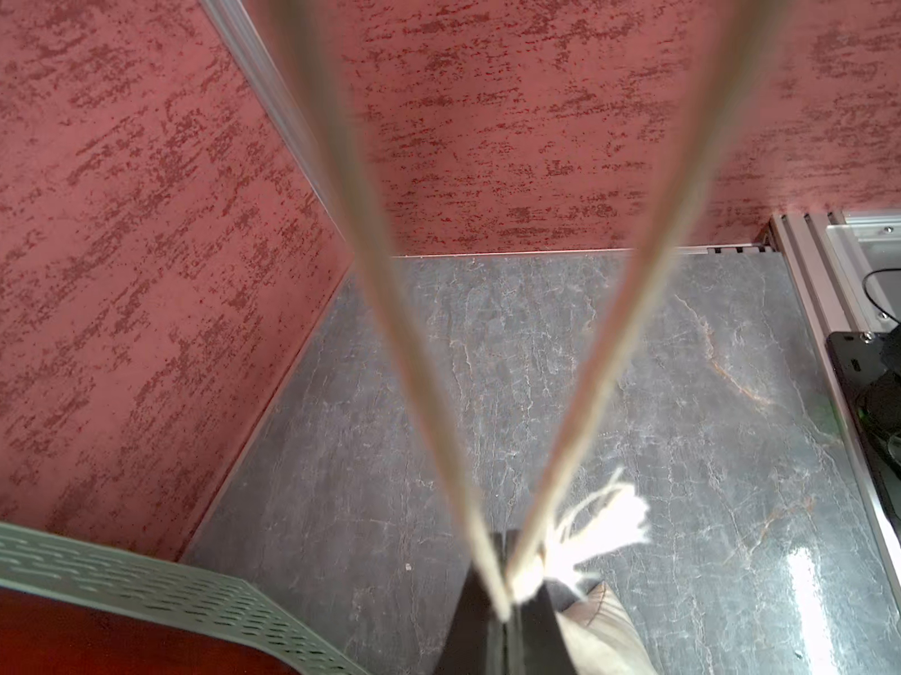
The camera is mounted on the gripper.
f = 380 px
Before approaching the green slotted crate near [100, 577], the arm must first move 10.6 in to the left and 6.3 in down.
